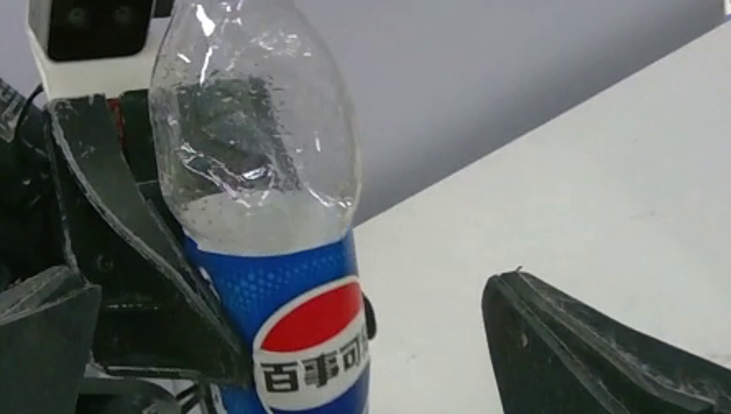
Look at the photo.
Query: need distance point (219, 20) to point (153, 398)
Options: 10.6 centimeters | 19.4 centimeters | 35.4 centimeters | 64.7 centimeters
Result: 35.4 centimeters
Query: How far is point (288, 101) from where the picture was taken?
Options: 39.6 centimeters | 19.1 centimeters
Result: 19.1 centimeters
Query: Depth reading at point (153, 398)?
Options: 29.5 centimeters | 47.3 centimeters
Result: 47.3 centimeters
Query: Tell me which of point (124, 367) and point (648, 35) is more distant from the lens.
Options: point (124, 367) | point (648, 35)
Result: point (648, 35)
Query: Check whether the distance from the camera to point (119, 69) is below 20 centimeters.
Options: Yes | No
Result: No
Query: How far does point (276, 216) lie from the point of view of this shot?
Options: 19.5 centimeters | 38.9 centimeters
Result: 19.5 centimeters
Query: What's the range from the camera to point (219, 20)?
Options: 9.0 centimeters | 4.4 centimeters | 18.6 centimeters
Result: 18.6 centimeters
